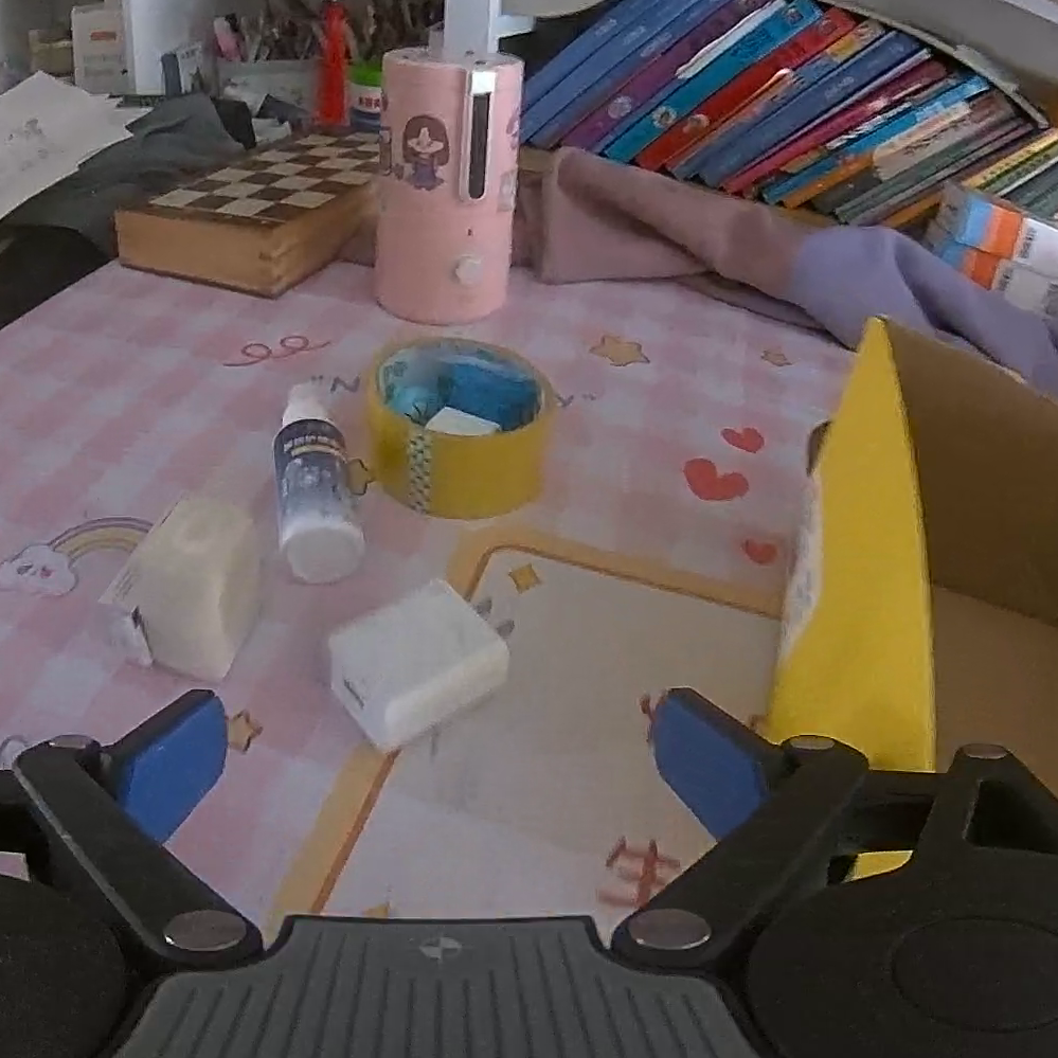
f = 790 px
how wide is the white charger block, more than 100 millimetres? No
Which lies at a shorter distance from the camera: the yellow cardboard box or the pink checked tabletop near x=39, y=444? The yellow cardboard box
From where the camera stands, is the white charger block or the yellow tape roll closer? The white charger block
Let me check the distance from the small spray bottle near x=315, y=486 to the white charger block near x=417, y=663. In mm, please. Approx. 92 millimetres
